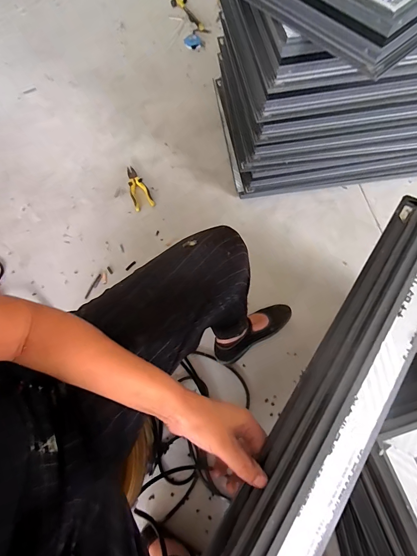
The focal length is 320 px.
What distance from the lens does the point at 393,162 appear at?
1.094 meters

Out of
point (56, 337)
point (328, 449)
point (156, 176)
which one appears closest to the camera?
point (328, 449)

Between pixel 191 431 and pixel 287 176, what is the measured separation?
926 mm

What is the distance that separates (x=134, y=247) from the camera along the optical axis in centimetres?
108.6

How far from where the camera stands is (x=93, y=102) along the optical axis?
1.350m

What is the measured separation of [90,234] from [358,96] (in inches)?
34.21

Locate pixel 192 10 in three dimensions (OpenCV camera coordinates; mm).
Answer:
(-78, -1262, 1562)

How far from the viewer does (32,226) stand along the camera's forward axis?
1.107 m

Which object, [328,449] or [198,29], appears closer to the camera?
[328,449]

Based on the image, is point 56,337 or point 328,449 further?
point 56,337

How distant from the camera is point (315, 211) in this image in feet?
3.771

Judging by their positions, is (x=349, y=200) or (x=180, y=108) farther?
(x=180, y=108)

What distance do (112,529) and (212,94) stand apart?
1.553 m

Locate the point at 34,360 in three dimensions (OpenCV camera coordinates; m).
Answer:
(-0.207, 0.099, 0.377)

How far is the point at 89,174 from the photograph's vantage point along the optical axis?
120.1 cm

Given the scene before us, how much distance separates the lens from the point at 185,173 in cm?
121.3

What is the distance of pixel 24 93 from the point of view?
130.1 centimetres

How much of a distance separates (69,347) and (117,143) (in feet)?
3.497

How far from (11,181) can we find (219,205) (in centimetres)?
75.4

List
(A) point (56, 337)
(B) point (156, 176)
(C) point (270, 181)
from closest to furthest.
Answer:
(A) point (56, 337) < (C) point (270, 181) < (B) point (156, 176)

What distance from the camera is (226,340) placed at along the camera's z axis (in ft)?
2.855

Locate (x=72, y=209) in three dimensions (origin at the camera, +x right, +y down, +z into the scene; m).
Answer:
(-0.474, -0.239, 1.123)

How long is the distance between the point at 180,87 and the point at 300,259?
866 mm
